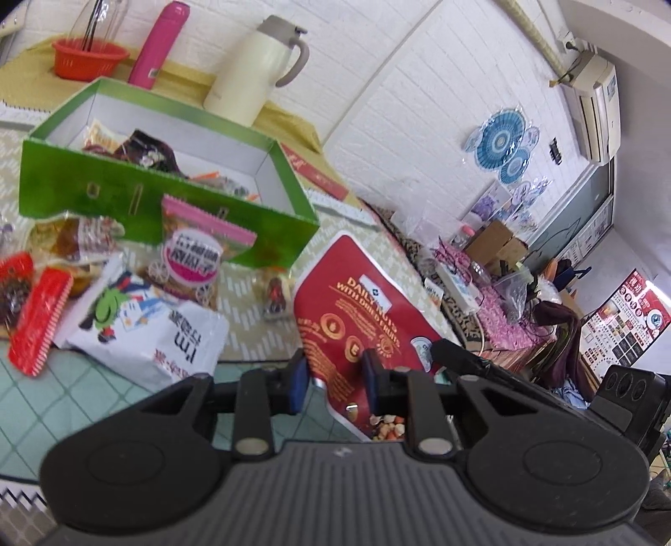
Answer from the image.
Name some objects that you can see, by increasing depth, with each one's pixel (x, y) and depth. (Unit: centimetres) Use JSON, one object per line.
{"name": "white snack bag", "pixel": [155, 339], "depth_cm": 15.3}
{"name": "red snack packet", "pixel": [345, 305], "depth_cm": 17.1}
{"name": "small clear snack packet", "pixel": [274, 286], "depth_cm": 25.8}
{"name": "green box", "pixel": [247, 177], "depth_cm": 42.9}
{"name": "beige thermal jug", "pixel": [247, 79], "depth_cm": 52.9}
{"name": "white power strip", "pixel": [453, 283], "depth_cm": 91.1}
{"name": "brown cardboard box", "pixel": [513, 251], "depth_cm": 148.3}
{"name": "brown cardboard box", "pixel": [485, 246], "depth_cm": 148.9}
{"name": "brown cardboard box", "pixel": [568, 301], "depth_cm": 218.3}

